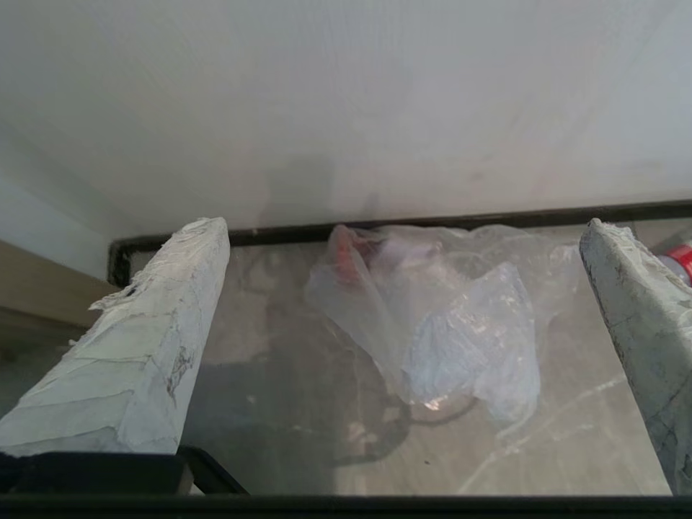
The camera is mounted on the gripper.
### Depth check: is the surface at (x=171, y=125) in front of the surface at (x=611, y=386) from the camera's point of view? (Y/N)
Y

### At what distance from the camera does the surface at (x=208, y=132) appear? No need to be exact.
0.47 m

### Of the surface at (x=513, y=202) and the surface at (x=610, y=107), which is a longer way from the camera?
the surface at (x=513, y=202)

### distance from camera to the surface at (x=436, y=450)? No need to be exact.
0.61 m

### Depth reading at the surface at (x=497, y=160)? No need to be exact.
0.53 m

